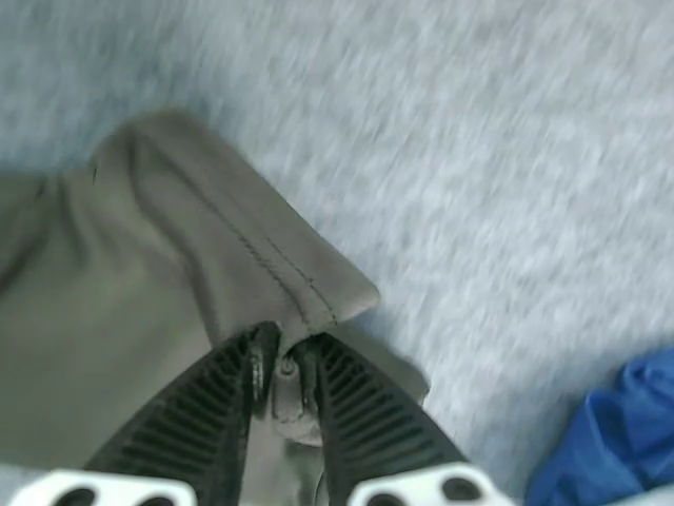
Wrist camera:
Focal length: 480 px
Find the distance between the shirt seen at (117, 296) and the point at (530, 39). Report lengths in centimetres. Answer in JSON.
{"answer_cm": 18.4}

Need depth of the shirt seen at (117, 296) from the camera. Report lengths in centimetres. Answer in JSON.
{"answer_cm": 18.6}

What depth does the camera see the point at (571, 412) at, in centimetres? Answer in JSON.
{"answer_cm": 23.2}

Give me the depth of the point at (492, 197). Report lengths in centimetres. Answer in JSON.
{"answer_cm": 19.8}

Judging from the image, how far is the point at (132, 288) from the point at (154, 69), in centimetres? Answer in JSON.
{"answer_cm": 8.3}

